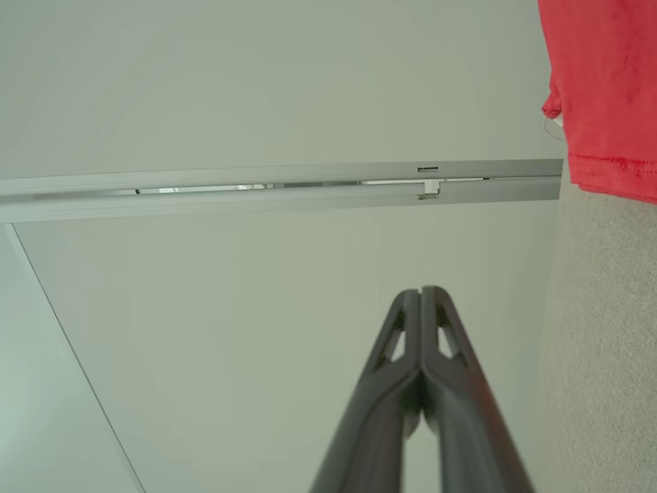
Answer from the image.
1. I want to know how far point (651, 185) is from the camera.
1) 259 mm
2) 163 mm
2
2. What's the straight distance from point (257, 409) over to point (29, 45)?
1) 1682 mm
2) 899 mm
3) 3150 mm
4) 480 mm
4
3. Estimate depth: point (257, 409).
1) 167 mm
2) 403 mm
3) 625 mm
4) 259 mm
3
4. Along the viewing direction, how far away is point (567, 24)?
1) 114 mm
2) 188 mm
2
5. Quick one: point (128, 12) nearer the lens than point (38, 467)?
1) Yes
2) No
1
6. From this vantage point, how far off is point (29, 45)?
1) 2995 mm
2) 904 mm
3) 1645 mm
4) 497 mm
4
